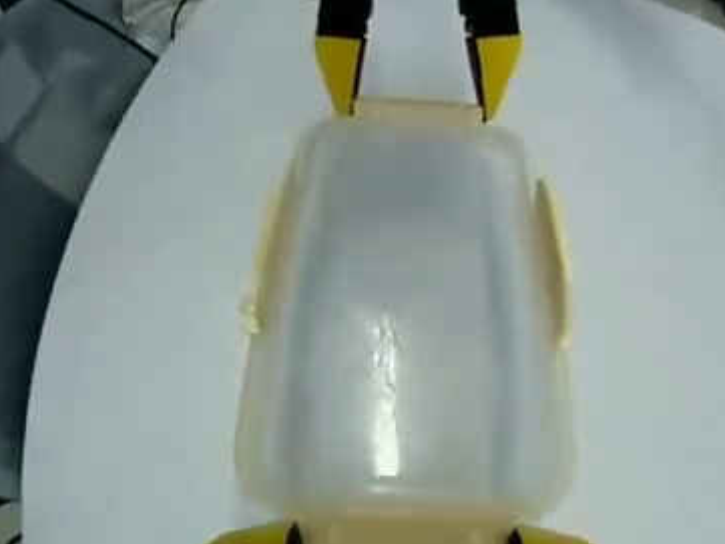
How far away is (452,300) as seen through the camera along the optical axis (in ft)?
0.67

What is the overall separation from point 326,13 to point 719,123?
43.5 centimetres

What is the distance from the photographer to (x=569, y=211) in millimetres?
257

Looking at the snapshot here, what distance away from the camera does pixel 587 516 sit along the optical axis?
165mm

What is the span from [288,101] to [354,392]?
247 mm

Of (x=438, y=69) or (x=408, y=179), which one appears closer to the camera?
(x=408, y=179)

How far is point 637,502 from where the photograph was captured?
165 millimetres

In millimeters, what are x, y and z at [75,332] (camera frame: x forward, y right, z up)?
(235, -192, -31)

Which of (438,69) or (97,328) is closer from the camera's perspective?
(97,328)

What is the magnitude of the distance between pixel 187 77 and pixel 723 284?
0.49 meters

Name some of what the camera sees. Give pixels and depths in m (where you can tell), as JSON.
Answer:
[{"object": "container", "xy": [400, 336], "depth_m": 0.195}, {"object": "side latches", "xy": [553, 253]}]

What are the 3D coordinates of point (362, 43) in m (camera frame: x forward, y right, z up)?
(0.174, -0.002, 0.104)

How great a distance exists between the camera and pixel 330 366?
190 mm

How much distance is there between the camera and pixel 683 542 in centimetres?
14.8

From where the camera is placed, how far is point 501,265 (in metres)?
0.21

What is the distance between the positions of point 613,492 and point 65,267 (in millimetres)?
384

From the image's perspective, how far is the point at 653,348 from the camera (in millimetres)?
208

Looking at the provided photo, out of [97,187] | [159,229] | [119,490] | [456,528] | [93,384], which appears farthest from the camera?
[97,187]
